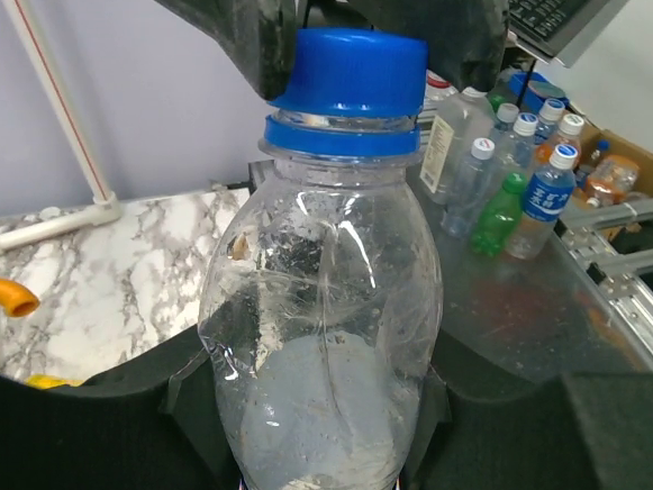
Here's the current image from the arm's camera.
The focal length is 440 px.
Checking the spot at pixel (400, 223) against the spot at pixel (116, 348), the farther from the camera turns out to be the spot at pixel (116, 348).
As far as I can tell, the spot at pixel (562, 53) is 52.2 cm from the camera.
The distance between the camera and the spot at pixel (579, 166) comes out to 134.9 cm.
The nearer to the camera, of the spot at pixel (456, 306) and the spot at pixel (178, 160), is the spot at pixel (456, 306).
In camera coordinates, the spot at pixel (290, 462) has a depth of 8.4 cm.
